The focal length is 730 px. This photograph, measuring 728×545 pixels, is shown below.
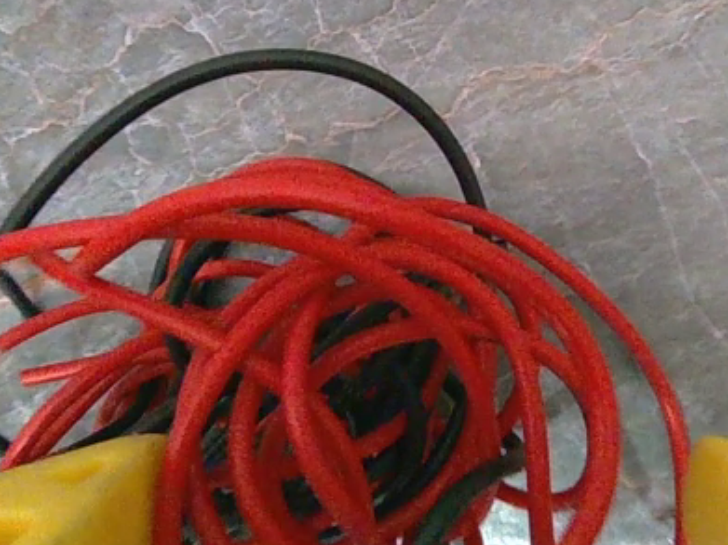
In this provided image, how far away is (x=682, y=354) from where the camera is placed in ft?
0.431

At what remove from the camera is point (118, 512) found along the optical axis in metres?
0.083

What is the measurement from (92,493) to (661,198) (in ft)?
0.340

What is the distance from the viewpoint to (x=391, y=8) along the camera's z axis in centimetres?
14.2

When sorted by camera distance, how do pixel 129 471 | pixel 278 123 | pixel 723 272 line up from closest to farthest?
pixel 129 471 < pixel 723 272 < pixel 278 123

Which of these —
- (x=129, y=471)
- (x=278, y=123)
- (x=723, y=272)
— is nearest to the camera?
(x=129, y=471)

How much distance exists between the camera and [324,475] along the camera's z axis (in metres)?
0.092

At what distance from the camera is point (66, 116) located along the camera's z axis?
0.166 m

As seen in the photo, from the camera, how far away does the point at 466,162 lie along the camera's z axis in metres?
0.137

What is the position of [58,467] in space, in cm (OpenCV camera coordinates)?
(-3.4, 2.1, 8.6)

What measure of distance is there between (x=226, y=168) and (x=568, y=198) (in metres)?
0.071

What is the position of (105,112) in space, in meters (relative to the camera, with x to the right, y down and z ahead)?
(-0.057, -0.035, 0.163)

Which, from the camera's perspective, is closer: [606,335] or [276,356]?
[276,356]

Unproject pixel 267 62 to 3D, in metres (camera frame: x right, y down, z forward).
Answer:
(-0.020, -0.044, 0.149)

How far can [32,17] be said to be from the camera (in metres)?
0.166

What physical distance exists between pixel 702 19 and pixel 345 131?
72 mm

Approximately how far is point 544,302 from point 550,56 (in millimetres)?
58

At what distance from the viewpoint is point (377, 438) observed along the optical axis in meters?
0.118

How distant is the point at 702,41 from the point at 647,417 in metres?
0.071

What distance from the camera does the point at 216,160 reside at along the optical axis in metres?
0.156

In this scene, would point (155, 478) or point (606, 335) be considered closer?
point (155, 478)

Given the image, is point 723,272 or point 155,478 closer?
point 155,478

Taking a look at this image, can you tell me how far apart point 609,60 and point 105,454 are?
0.106 metres
